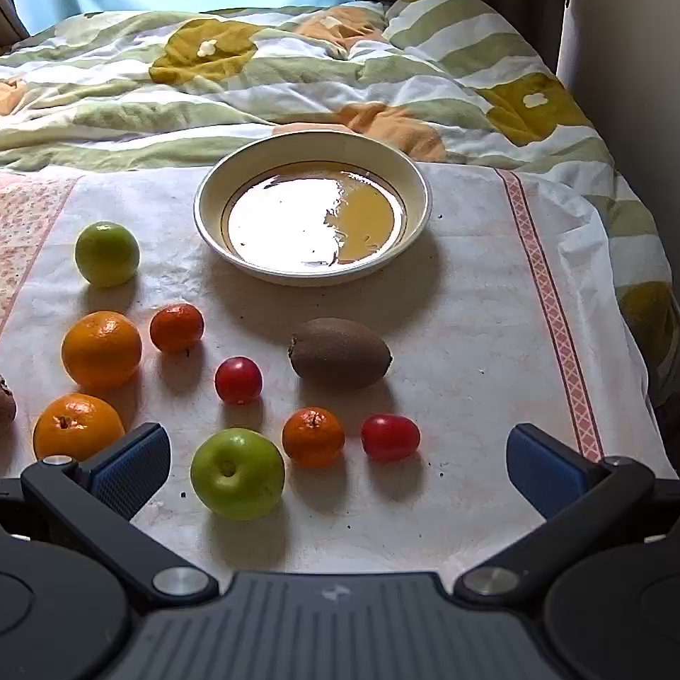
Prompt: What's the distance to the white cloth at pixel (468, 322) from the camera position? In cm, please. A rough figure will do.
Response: 39

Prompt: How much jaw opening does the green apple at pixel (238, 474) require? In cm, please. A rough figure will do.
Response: 5

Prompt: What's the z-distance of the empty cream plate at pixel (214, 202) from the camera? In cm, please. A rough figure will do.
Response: 45

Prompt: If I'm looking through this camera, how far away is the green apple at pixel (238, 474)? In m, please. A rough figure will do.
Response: 0.27

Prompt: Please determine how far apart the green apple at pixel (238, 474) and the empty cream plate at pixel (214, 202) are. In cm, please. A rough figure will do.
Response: 26

